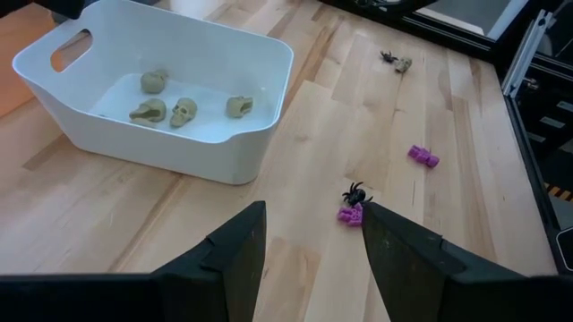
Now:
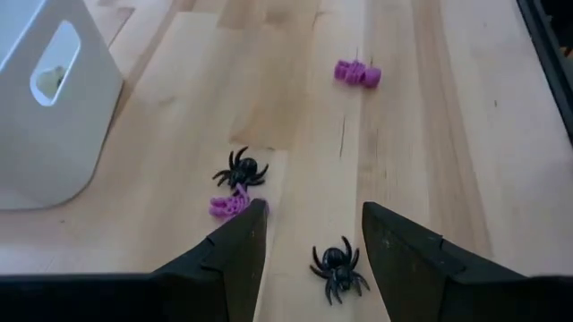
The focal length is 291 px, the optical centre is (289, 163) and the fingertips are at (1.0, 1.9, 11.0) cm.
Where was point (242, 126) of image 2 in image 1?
[352, 169]
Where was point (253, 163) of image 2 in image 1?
[363, 193]
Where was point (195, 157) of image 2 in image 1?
[324, 180]
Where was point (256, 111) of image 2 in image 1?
[360, 162]
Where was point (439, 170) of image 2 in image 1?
[470, 227]
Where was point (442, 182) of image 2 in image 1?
[472, 235]
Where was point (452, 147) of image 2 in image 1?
[478, 216]
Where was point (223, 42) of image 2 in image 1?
[335, 110]
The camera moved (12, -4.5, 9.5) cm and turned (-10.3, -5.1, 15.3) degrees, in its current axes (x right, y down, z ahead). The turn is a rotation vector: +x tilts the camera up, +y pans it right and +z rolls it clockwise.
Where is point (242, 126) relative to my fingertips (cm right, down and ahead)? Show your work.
Same point in image 1: (352, 169)
Lens distortion: small
Corrected for the turn = (352, 169) rotated by (10.3, 5.1, -15.3) degrees = (373, 95)
Parallax in x = 373 - 242 = 131 px
Pixels from centre = 373 - 289 = 84 px
Depth = (focal length * move right - pixels from centre * move ahead) / parallax = (291 * 12 - 84 * 9.5) / 131 = (3492 - 798) / 131 = 2694 / 131 = 20.6 cm
Right of the camera = (x - centre x) * depth / focal length = (242 - 289) * 20.6 / 291 = -3.3 cm
Down from the camera = (y - centre y) * depth / focal length = (126 - 163) * 20.6 / 291 = -2.6 cm
From the fingertips = (right, down, depth) - fingertips = (-3.3, -2.6, 20.6) - (1.0, 1.9, 11.0) = (-4.3, -4.5, 9.6) cm
Between the fingers? no
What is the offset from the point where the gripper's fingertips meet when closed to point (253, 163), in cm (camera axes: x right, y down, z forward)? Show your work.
Same point in image 1: (363, 193)
Lens distortion: small
Corrected for the turn = (363, 193) rotated by (10.3, 5.1, -15.3) degrees = (390, 116)
Parallax in x = 390 - 253 = 137 px
Pixels from centre = 390 - 289 = 101 px
Depth = (focal length * move right - pixels from centre * move ahead) / parallax = (291 * 12 - 101 * 9.5) / 137 = (3492 - 959.5) / 137 = 2532.5 / 137 = 18.5 cm
Right of the camera = (x - centre x) * depth / focal length = (253 - 289) * 18.5 / 291 = -2.3 cm
Down from the camera = (y - centre y) * depth / focal length = (163 - 163) * 18.5 / 291 = 0.0 cm
From the fingertips = (right, down, depth) - fingertips = (-2.3, 0.0, 18.5) - (1.0, 1.9, 11.0) = (-3.3, -1.9, 7.5) cm
Between the fingers? no
